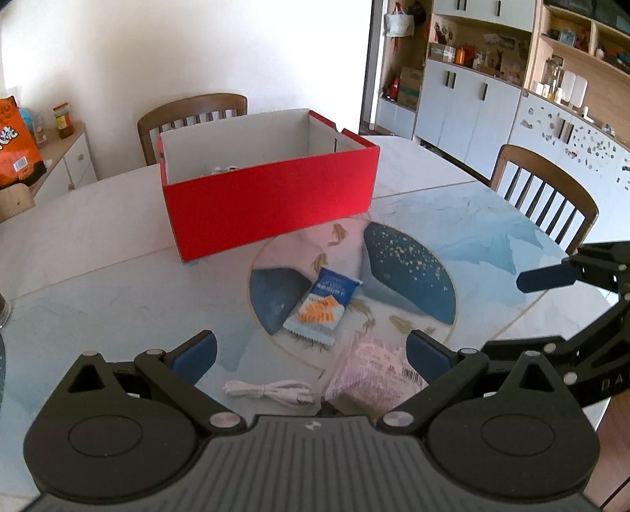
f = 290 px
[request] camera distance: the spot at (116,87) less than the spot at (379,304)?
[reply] no
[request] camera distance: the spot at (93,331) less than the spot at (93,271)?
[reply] yes
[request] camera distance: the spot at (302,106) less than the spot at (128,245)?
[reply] no
